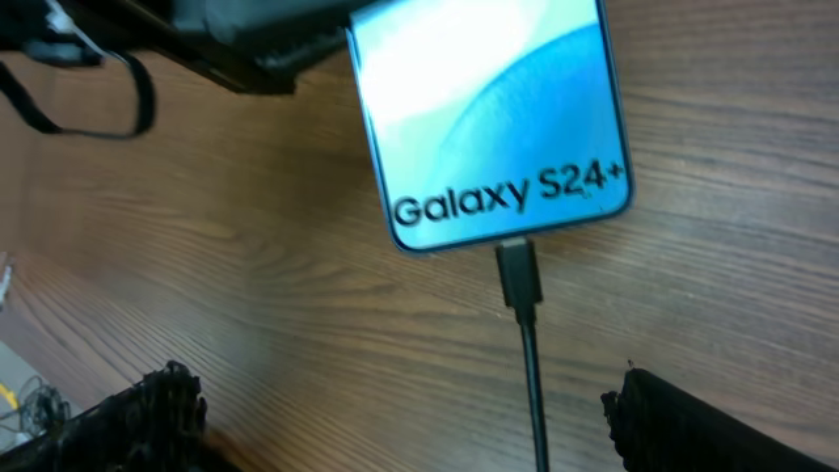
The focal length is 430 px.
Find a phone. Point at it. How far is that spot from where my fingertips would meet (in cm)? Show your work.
Where the fingertips would meet: pixel (414, 390), depth ≈ 9.5 cm
Phone: pixel (488, 78), depth ≈ 12.5 cm
Forward = object depth - fingertip depth = 12.5 - 9.5 = 3.0 cm
Right of the fingertips ≈ 2.2 cm
Down from the fingertips ≈ -8.1 cm
Distance = sqrt(forward^2 + right^2 + down^2) = sqrt(3.0^2 + 2.2^2 + (-8.1)^2) = 8.9 cm
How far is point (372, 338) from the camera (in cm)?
33.2
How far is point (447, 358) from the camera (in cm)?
30.2
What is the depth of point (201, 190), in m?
0.45
